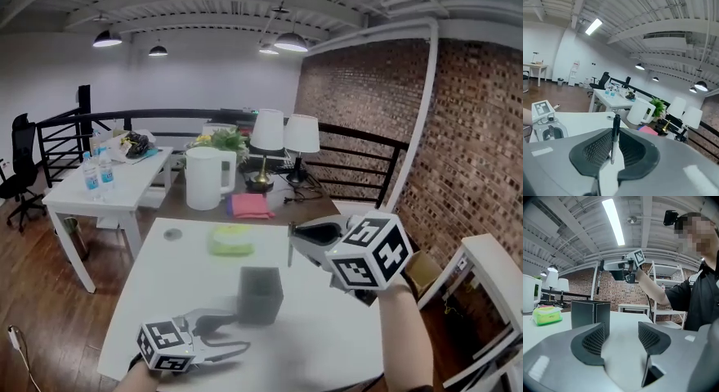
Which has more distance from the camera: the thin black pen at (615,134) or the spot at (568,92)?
The spot at (568,92)

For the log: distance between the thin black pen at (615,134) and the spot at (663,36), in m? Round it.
About 2.6 meters

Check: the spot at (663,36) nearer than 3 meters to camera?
Yep

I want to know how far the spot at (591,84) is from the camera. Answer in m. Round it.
About 2.6 meters

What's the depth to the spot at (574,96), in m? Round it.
About 2.2 meters

